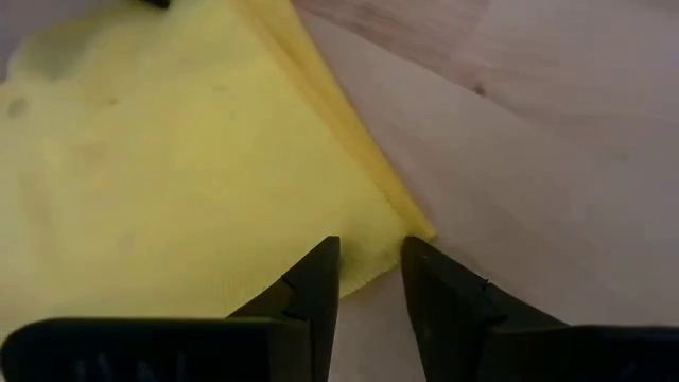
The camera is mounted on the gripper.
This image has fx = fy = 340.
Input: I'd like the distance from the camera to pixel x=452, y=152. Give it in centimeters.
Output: 11.5 cm
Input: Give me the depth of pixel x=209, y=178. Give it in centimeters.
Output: 13.9 cm
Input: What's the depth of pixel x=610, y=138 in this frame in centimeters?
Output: 10.1 cm
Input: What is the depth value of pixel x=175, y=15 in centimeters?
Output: 15.8 cm
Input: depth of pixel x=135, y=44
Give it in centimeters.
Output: 16.3 cm
